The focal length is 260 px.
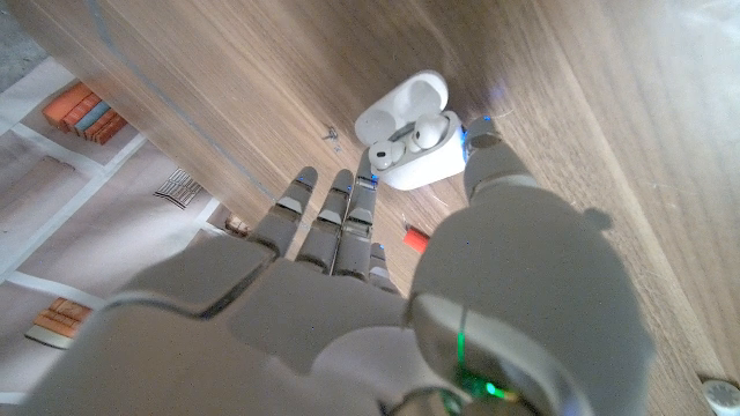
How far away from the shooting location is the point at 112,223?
0.495m

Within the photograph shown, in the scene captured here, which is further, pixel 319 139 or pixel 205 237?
pixel 205 237

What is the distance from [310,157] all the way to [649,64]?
0.768ft

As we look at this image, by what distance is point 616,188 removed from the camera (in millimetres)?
134

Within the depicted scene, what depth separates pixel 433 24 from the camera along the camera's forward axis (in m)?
0.125

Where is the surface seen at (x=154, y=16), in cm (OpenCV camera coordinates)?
(-19.8, -16.7, 23.1)

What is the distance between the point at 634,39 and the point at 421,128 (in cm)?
8.3

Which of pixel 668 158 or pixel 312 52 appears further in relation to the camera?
pixel 312 52

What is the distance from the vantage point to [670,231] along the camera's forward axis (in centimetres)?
13.5

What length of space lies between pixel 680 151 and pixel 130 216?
73.5cm

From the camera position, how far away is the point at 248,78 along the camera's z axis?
22.4 centimetres

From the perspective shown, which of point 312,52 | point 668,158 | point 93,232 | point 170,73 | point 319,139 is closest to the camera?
point 668,158

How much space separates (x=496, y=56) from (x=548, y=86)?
27 mm

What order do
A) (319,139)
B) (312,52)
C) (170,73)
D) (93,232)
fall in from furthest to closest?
(93,232), (170,73), (319,139), (312,52)

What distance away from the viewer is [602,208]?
0.474 ft

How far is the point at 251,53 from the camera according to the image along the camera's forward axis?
0.201 meters

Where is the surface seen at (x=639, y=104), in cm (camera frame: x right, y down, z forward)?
(11.0, -4.3, 10.6)

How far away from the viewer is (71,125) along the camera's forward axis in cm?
48.6

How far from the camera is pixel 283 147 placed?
0.273 m

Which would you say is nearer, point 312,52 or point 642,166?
point 642,166

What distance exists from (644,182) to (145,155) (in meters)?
0.734

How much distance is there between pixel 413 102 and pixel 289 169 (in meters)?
0.203

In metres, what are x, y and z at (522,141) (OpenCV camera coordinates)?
(0.081, -0.038, 0.142)
